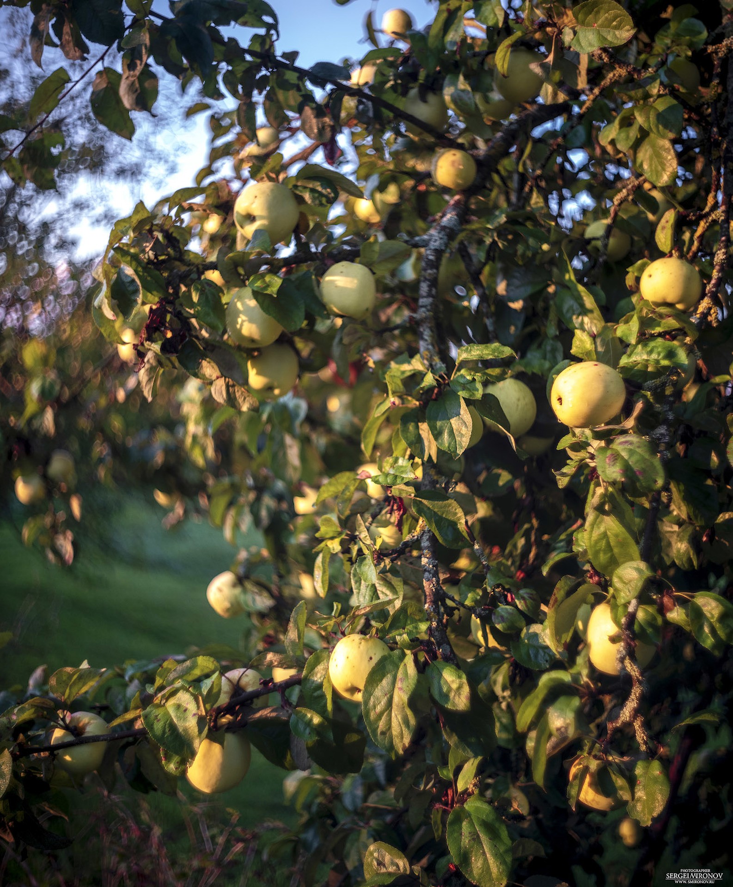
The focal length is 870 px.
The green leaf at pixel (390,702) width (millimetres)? About 45 millimetres.
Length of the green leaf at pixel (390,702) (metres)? About 0.094 metres.
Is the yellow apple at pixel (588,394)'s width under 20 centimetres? Yes.
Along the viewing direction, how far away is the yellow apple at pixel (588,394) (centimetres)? About 81.4 centimetres.
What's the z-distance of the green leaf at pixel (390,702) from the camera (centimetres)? About 78.3 centimetres.
